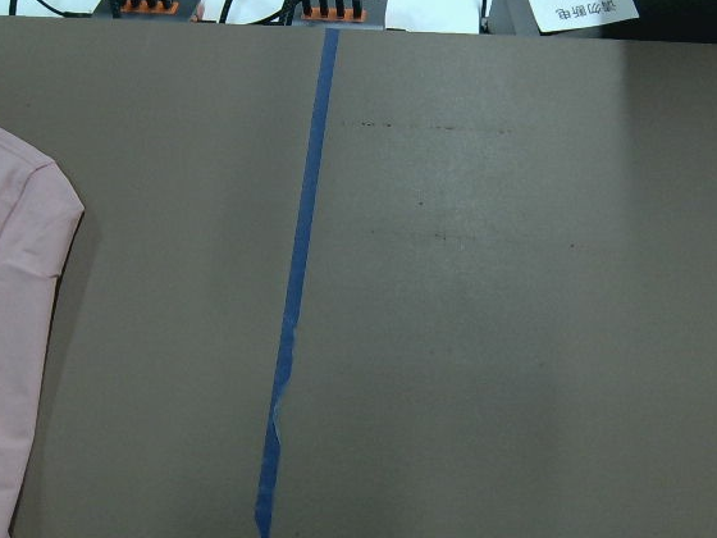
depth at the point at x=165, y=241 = 39.5 centimetres
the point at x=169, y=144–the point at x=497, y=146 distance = 22.9 centimetres
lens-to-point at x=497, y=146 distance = 40.6 centimetres
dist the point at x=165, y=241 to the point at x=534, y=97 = 27.3 centimetres
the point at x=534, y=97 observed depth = 41.6 centimetres
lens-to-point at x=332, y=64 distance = 43.1 centimetres
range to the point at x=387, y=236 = 38.9 centimetres
